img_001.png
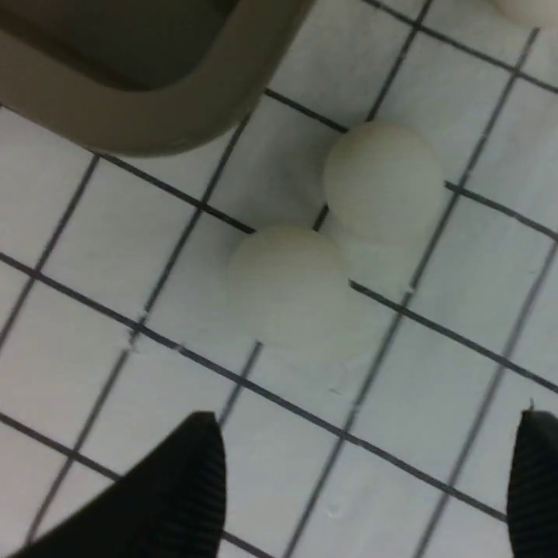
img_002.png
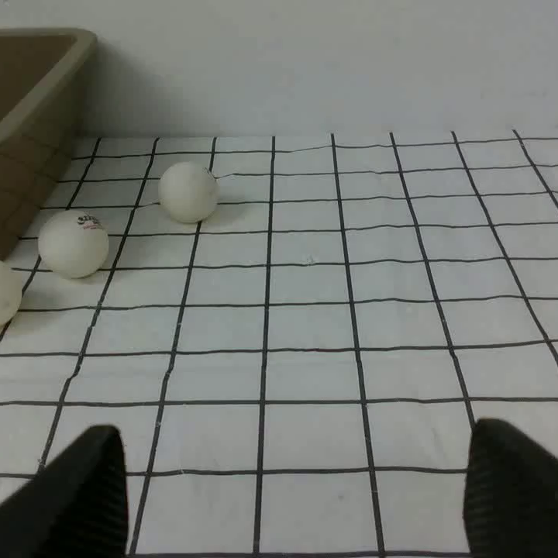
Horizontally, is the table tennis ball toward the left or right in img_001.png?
right
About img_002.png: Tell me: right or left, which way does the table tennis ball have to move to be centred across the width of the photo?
right
